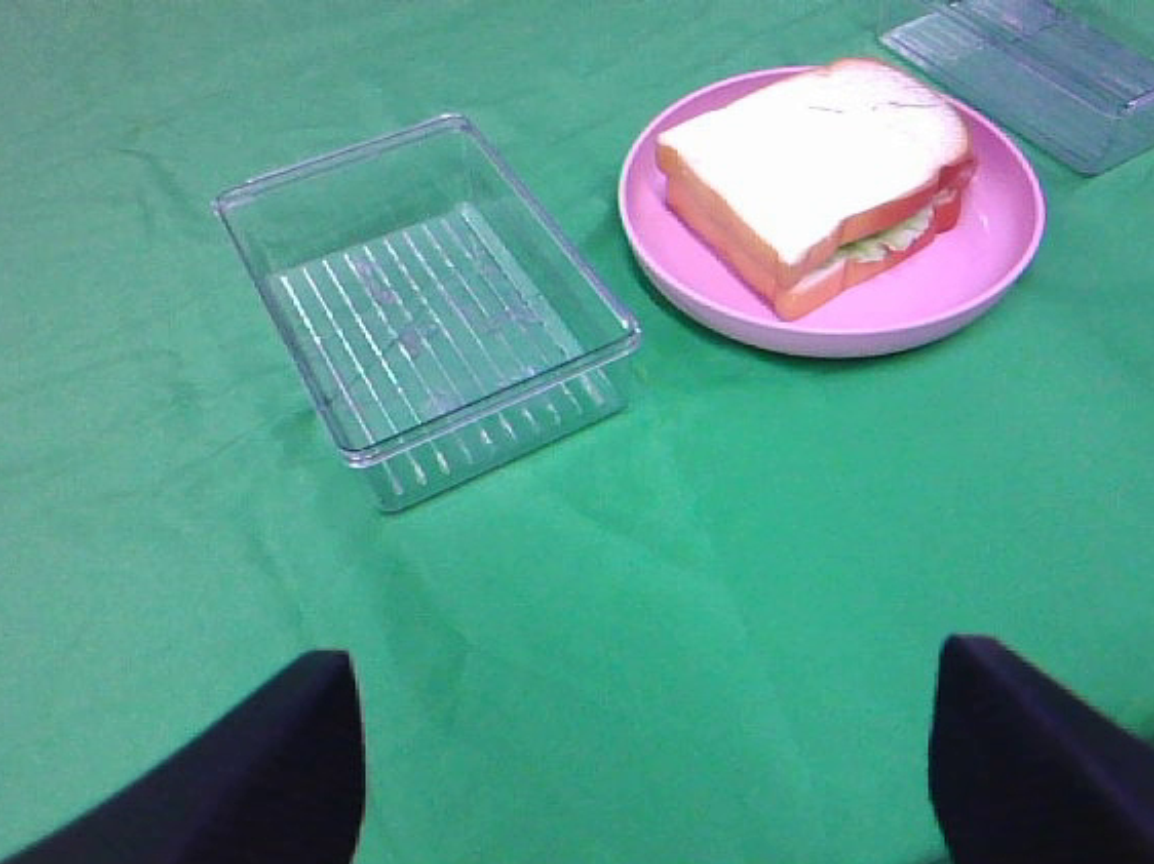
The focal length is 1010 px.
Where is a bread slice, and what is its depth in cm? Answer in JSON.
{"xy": [842, 152], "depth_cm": 49.9}
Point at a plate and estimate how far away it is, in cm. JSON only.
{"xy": [929, 296], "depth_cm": 49.7}
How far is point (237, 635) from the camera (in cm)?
39.7
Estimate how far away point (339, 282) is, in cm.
52.1
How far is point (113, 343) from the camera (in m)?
0.498
